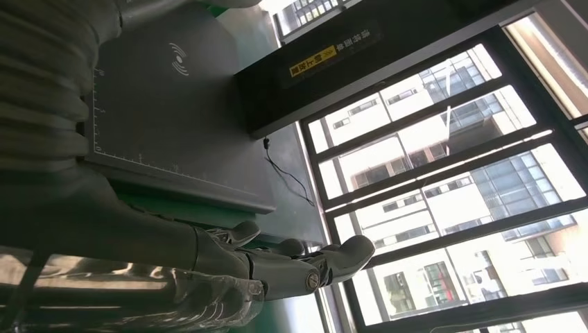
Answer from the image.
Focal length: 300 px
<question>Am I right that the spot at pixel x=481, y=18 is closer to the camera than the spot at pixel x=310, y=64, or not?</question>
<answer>yep</answer>
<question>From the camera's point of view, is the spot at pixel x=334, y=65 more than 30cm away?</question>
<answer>yep</answer>
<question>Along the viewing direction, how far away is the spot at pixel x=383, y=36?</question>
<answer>48.2cm</answer>
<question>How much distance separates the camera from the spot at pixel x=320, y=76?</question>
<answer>51.5cm</answer>
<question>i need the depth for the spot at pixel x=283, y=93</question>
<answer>53.9cm</answer>
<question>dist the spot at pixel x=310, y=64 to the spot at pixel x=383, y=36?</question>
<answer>12.9cm</answer>
